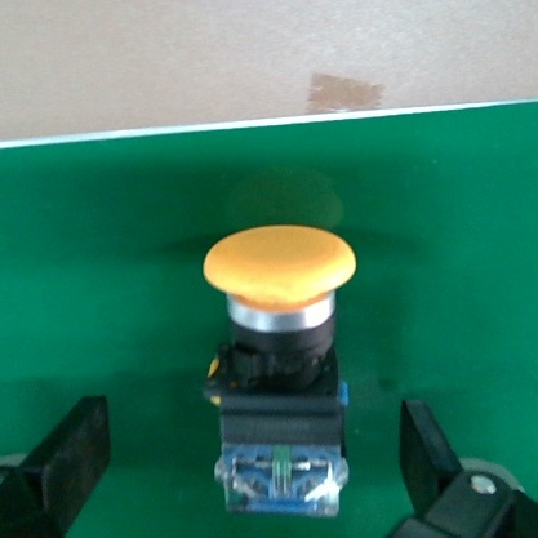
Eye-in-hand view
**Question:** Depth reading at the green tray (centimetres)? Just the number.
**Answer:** 15

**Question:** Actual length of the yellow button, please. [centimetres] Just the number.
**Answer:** 4

